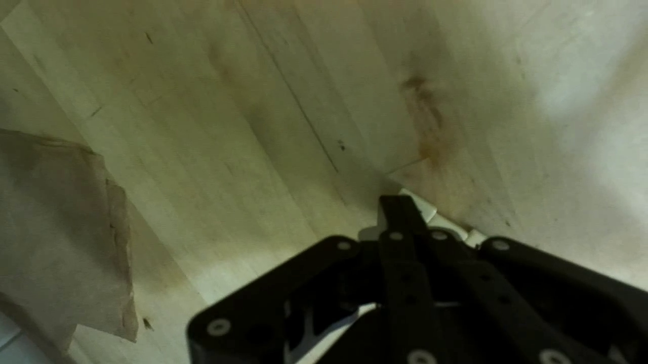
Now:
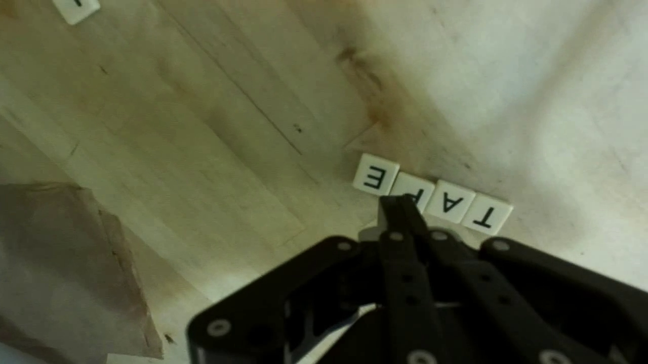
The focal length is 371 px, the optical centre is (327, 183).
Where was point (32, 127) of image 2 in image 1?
[56, 79]
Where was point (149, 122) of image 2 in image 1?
[184, 102]
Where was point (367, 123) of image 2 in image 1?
[415, 157]
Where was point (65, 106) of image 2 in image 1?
[97, 66]
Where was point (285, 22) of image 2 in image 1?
[358, 35]
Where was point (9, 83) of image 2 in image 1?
[43, 28]
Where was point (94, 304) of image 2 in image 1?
[77, 272]
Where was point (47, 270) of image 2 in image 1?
[35, 228]
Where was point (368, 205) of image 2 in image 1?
hidden
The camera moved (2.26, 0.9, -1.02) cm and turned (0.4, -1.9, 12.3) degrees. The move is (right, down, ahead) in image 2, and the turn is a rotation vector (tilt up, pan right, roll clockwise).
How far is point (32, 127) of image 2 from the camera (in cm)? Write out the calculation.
In image 1: (56, 79)
Lens distortion: small
Corrected for the turn = (56, 79) rotated by (-0.4, 1.9, -12.3) degrees = (60, 141)
Disparity in x = 60 - 32 = 28 px
Pixels from centre = 60 - 327 = -267 px
Depth = (focal length * move right - pixels from centre * move ahead) / disparity = (371 * 2.26 - (-267) * (-1.02)) / 28 = (838.46 - 272.34) / 28 = 566.12 / 28 = 20.2 cm
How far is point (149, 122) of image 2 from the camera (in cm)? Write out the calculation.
In image 1: (184, 102)
Lens distortion: small
Corrected for the turn = (184, 102) rotated by (-0.4, 1.9, -12.3) degrees = (185, 136)
Disparity in x = 185 - 149 = 36 px
Pixels from centre = 185 - 327 = -142 px
Depth = (focal length * move right - pixels from centre * move ahead) / disparity = (371 * 2.26 - (-142) * (-1.02)) / 36 = (838.46 - 144.84) / 36 = 693.62 / 36 = 19.3 cm
